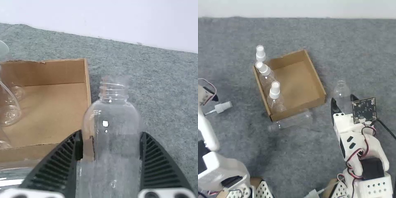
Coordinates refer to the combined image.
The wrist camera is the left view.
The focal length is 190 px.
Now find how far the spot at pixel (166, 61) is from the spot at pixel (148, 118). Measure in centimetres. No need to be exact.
Straight line: 12 centimetres.
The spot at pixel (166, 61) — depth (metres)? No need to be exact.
The depth is 0.30 metres.
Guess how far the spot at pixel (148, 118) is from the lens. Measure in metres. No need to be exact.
I'd say 0.23 metres.
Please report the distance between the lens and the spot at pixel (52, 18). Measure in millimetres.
About 355 millimetres from the camera.
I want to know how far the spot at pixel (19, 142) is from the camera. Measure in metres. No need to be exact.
Somewhere near 0.22 metres.
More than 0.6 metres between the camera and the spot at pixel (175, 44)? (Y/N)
N
